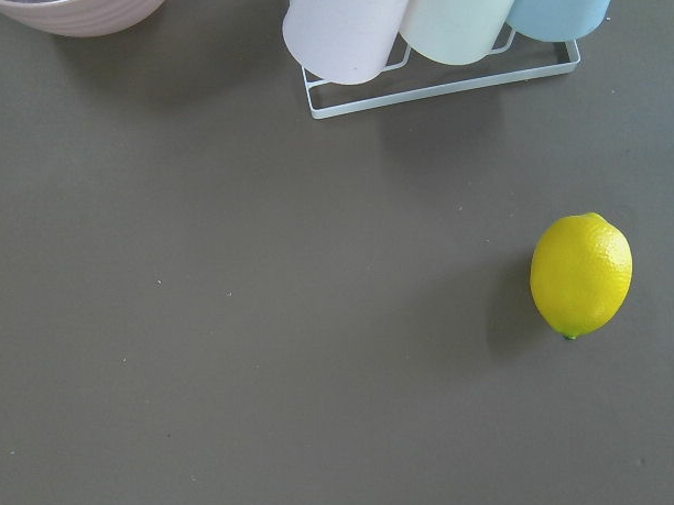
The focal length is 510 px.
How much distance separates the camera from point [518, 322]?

15.6 in

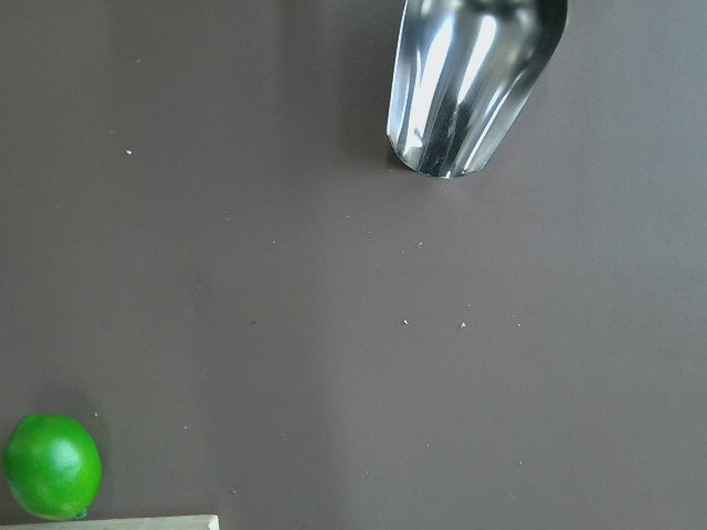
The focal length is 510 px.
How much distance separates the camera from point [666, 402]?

13.9 in

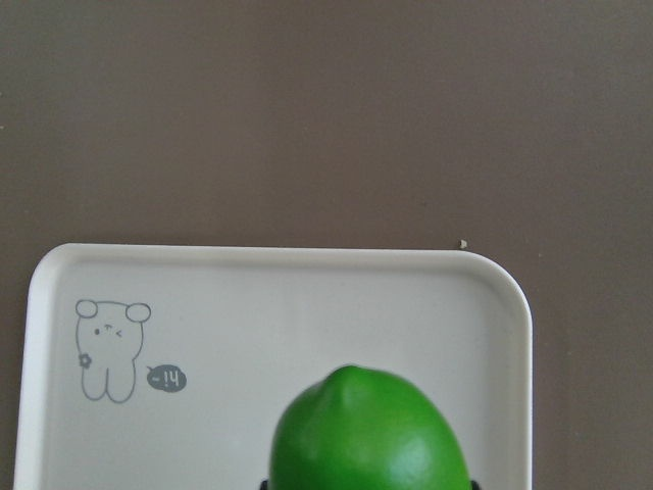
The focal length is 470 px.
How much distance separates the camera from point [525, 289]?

9.0 in

